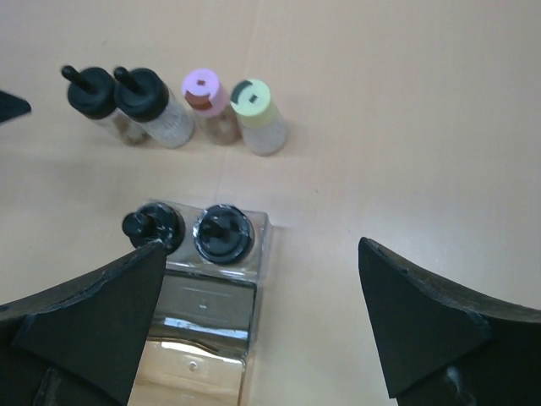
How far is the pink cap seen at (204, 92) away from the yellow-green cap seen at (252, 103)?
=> 60 mm
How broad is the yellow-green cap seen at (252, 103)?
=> 43 mm
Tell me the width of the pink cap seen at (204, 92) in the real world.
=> 43 mm
